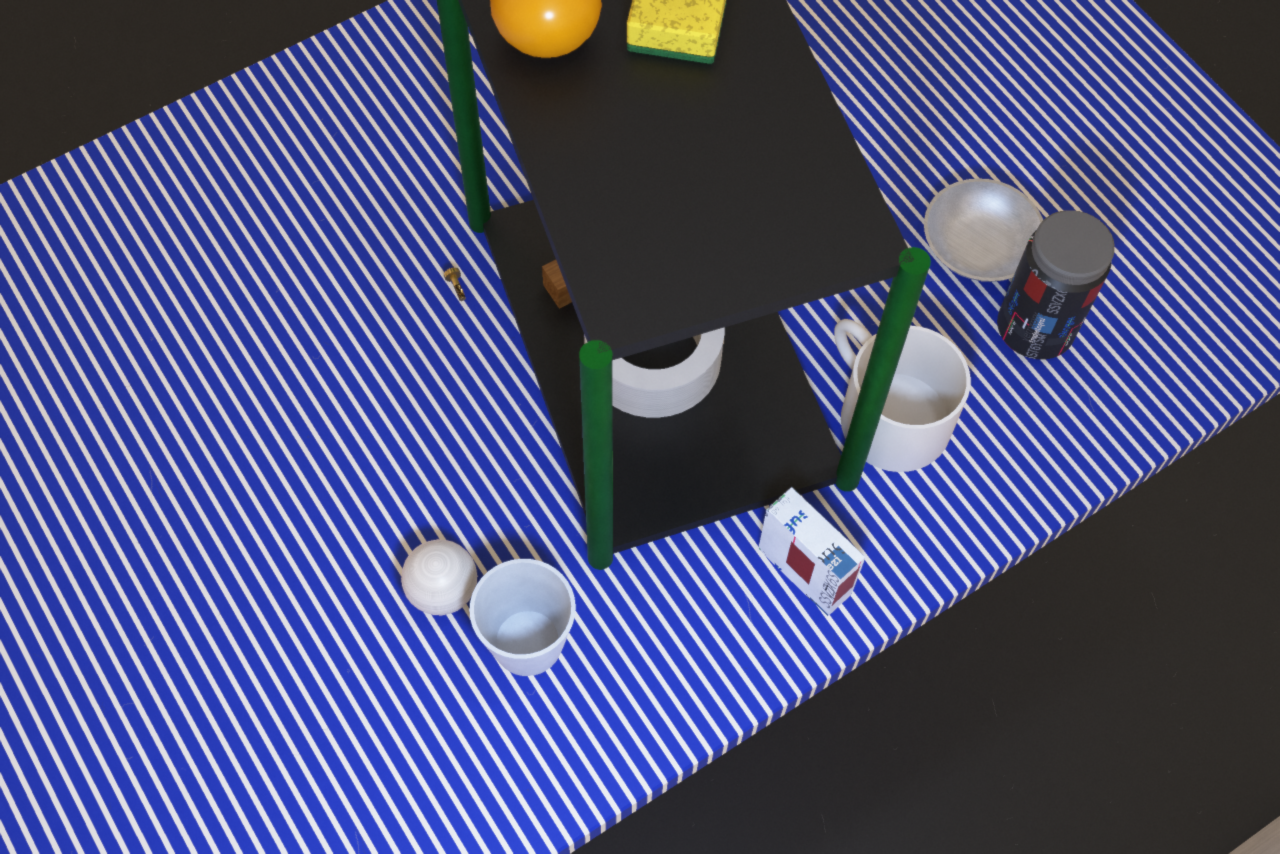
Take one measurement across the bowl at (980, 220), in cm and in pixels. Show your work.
Physical span: about 9.0 cm
Edges: (955, 271), (1001, 182)
Apparent span = sqrt((1001 - 955)^2 + (271 - 182)^2) = 100 px
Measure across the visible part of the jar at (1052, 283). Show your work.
Physical span: about 6.3 cm
Edges: (1018, 266), (1092, 303)
Apparent span = sqrt((1092 - 1018)^2 + (303 - 266)^2) = 83 px
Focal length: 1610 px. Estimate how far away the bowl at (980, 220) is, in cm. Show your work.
Depth = focal length * physical span / apparent span = 1610 * 9.0 / 100 = 144.9 cm
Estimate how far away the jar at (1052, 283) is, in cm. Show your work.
Depth = focal length * physical span / apparent span = 1610 * 6.3 / 83 = 122.2 cm
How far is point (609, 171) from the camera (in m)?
1.021
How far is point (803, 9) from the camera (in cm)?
150.2
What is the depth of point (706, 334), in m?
1.275
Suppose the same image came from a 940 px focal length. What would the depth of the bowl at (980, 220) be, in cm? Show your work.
Depth = focal length * physical span / apparent span = 940 * 9.0 / 100 = 84.6 cm
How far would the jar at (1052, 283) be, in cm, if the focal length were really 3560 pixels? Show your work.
Depth = focal length * physical span / apparent span = 3560 * 6.3 / 83 = 270.2 cm
